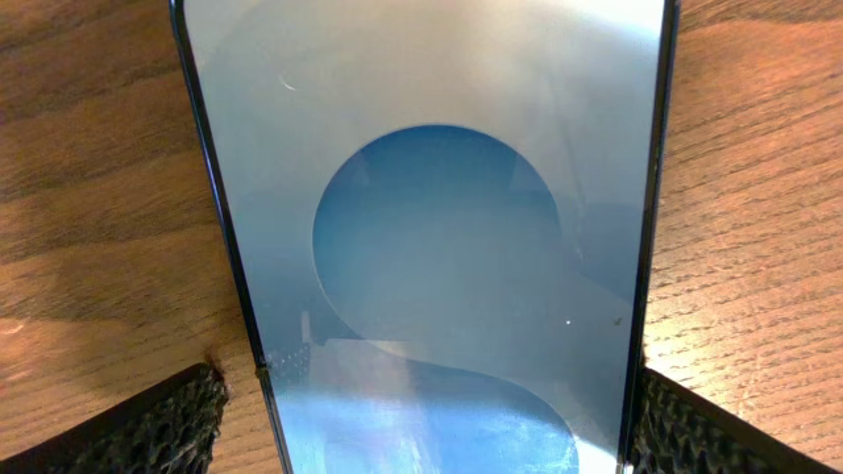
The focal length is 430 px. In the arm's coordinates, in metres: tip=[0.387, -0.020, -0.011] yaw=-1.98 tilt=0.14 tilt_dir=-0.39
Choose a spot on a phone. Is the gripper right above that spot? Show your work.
Phone: at (431, 131)
Going straight down, the gripper lands at: (420, 388)
Error right in the image ≈ 0.002 m
Error up in the image ≈ 0.056 m
Image right, in the arm's axes = (cos(yaw), sin(yaw)) = (cos(-1.98), sin(-1.98)) = (-0.398, -0.917)
Image up, in the arm's axes = (-sin(yaw), cos(yaw)) = (0.917, -0.398)
Move = error right · image right + error up · image up = 0.002 · (-0.398, -0.917) + 0.056 · (0.917, -0.398) = (0.051, -0.024) m
Goal = tip + move = (0.387, -0.020) + (0.051, -0.024) = (0.438, -0.044) m
Distance to move = √(0.051² + (-0.024)²) = 0.056 m
Lined up (within 0.02 m)? 0.056 ≥ 0.02, so no
